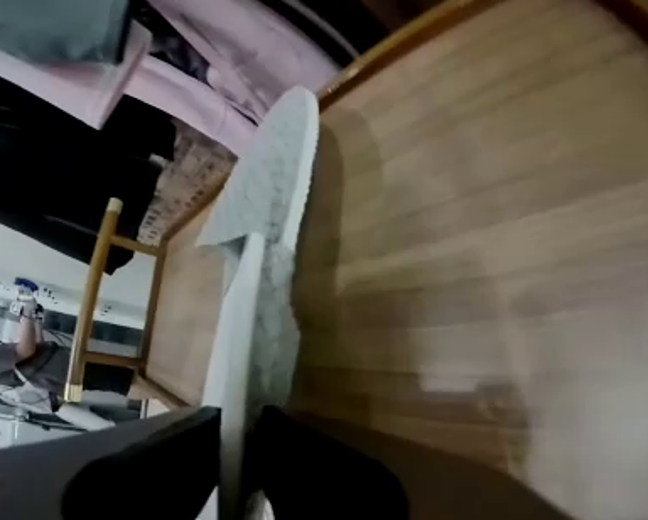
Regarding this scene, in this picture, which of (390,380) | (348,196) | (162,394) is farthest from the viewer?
(162,394)

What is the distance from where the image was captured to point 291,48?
0.24 m

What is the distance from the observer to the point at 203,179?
3.279 feet

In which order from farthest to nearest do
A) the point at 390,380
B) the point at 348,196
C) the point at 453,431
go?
the point at 348,196 > the point at 390,380 > the point at 453,431

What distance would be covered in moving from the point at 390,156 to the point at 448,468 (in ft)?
0.51

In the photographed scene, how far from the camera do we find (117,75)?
170 mm

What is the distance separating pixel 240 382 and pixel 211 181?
109.3 cm

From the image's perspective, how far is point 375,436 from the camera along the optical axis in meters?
0.11

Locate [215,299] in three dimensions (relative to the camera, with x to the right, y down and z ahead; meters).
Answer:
(-0.116, 0.043, 0.255)

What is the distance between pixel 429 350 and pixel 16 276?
192.8cm

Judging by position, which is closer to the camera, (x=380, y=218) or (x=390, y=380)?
(x=390, y=380)

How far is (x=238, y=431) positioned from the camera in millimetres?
74

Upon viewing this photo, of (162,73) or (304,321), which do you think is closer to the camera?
(304,321)

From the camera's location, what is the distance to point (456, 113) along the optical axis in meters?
0.13

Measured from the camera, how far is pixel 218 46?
0.809 ft

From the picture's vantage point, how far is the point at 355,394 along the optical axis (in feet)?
0.40

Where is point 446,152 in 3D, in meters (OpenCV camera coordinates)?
(0.064, -0.054, 0.130)

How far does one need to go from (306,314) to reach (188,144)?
920 millimetres

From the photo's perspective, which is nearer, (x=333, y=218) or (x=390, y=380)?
(x=390, y=380)

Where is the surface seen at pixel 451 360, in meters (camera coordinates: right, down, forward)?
(0.054, 0.039, 0.102)

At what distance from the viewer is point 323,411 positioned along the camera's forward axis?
0.13 meters

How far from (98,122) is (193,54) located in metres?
0.17
